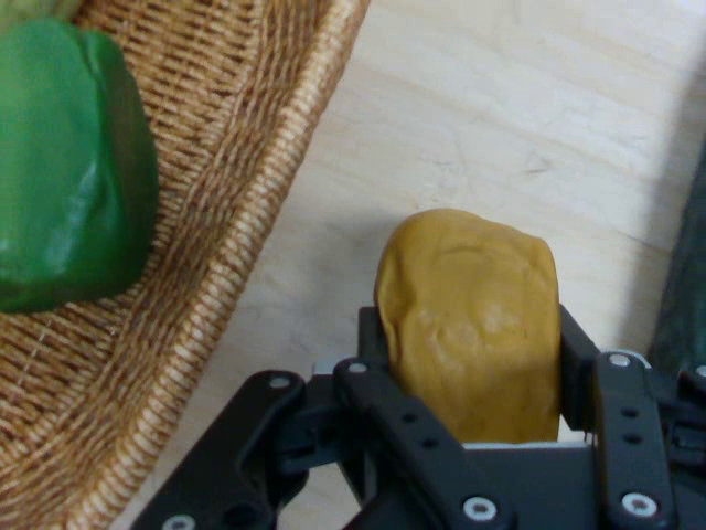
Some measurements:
<question>Distance from the pepper seen at (67, 167) to the surface at (682, 29)? Roughly is fine.</question>
<answer>0.24 meters</answer>
<question>What's the spatial distance between the potato seen at (468, 320) and the surface at (548, 207)? Roughly is fine.</question>
<answer>0.11 meters</answer>
<question>please estimate depth for the surface at (607, 48)
Roughly is fine.</question>
<answer>0.27 meters</answer>
<question>Depth of the surface at (305, 169) from the viewer? Roughly is fine.</question>
<answer>0.26 meters</answer>
<question>Please tell me the depth of the potato seen at (468, 320) as seen from the camera. Roughly is fine.</question>
<answer>0.16 meters</answer>
<question>What distance separates the surface at (682, 29) from the camera? Roughly is fine.</question>
<answer>0.27 meters</answer>
<question>which is nearer, the surface at (548, 207) or the pepper seen at (67, 167)</question>
<answer>The pepper seen at (67, 167)</answer>
<question>Estimate the real-world distance between the surface at (620, 329) and the surface at (563, 402). Roughly is fine.</question>
<answer>0.09 meters</answer>
